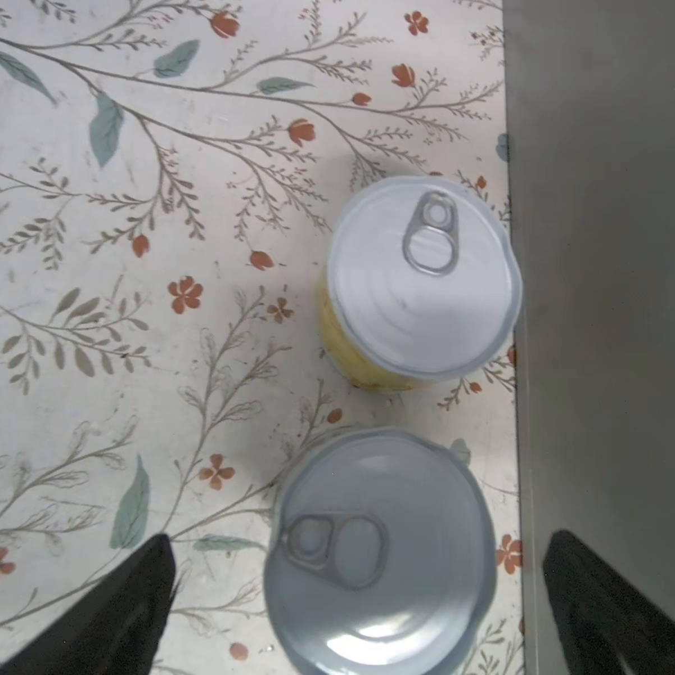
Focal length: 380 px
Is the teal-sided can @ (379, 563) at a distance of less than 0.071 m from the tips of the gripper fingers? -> yep
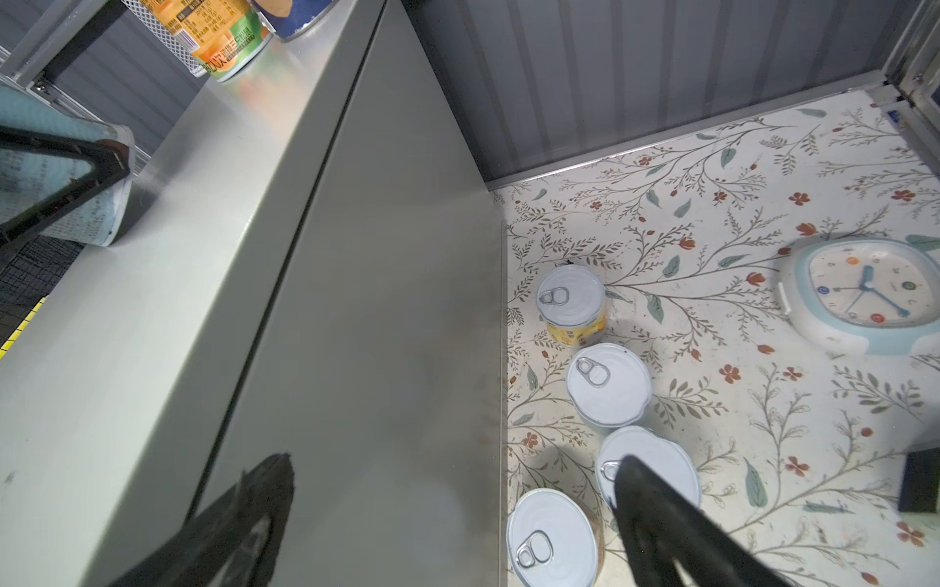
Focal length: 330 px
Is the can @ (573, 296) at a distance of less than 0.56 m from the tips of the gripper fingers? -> yep
